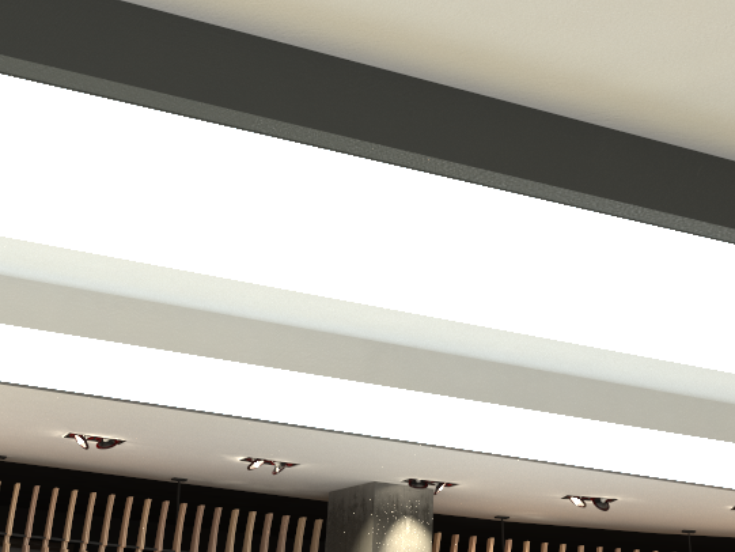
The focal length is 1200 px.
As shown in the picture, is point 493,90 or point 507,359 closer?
point 493,90

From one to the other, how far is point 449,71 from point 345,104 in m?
0.33

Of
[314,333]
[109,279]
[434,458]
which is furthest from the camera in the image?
[434,458]

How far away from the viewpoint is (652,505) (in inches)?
471

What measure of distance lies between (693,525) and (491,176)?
1060 cm

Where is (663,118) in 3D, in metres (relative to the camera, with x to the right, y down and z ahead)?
(0.91, -0.48, 3.70)

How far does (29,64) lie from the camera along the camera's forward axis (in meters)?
3.04

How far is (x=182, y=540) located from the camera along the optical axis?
18.6 meters

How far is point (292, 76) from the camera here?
3.35 meters

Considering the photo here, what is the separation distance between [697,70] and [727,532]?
36.8 ft

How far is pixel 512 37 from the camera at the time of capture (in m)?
3.26

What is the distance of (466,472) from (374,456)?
99cm

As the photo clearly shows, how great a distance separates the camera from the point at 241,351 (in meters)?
6.16

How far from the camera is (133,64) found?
315 cm

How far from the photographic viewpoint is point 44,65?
3047mm

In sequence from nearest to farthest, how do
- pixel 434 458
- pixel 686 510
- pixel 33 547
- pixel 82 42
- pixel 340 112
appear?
pixel 82 42
pixel 340 112
pixel 434 458
pixel 686 510
pixel 33 547

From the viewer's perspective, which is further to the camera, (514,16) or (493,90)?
(493,90)

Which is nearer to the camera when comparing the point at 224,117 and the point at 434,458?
the point at 224,117

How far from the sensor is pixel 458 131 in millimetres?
3540

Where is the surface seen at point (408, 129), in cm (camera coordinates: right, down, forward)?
(12, -42, 347)

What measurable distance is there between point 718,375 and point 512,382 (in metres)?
1.12

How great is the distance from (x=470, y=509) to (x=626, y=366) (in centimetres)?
684

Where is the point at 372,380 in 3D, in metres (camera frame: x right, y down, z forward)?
(0.03, 0.55, 6.44)
